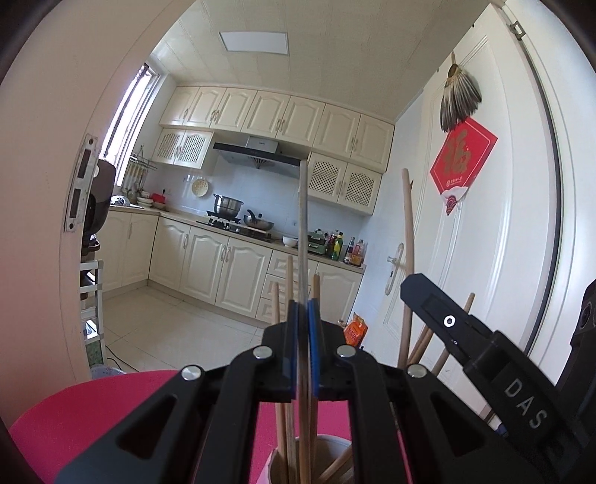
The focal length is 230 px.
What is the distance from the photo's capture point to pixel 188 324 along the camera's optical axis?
1.678 m

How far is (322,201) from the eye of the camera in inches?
91.74

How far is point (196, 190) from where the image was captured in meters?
2.479

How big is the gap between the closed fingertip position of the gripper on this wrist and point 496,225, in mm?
569

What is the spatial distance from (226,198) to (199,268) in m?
0.750

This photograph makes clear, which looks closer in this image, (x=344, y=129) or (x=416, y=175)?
(x=416, y=175)

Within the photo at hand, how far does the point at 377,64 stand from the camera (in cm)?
126.6

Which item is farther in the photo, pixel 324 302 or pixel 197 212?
pixel 197 212

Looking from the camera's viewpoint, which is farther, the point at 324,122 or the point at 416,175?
the point at 324,122

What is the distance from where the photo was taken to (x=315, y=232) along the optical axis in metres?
2.339

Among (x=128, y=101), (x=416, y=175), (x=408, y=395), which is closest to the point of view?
(x=408, y=395)

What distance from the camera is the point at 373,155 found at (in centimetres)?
206.8

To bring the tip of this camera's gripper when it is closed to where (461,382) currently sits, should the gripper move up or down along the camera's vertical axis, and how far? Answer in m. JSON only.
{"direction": "down", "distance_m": 0.275}

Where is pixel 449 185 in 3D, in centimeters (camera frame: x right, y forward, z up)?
(53.6, 67.4, 22.9)

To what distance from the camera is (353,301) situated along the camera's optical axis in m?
2.006

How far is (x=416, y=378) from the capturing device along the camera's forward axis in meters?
0.061

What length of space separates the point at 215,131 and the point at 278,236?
1.362 metres

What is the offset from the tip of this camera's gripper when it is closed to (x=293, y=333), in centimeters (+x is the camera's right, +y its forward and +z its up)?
(-0.3, -3.8, -0.1)

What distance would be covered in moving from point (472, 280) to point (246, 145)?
2.247 meters

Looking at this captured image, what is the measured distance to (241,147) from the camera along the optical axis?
207.4cm

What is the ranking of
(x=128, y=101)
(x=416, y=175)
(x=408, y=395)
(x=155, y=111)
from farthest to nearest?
(x=155, y=111)
(x=128, y=101)
(x=416, y=175)
(x=408, y=395)

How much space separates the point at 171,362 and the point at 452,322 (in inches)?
59.81

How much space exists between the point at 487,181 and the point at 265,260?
69.76 inches

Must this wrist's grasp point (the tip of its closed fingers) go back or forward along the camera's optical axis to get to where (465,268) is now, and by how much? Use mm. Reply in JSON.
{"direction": "forward", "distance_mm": 385}

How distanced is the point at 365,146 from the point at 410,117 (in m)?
0.572

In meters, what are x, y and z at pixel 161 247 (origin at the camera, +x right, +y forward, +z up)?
(-1.397, 2.019, 0.025)

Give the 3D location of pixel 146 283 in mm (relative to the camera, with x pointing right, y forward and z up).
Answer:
(-1632, 2034, -359)
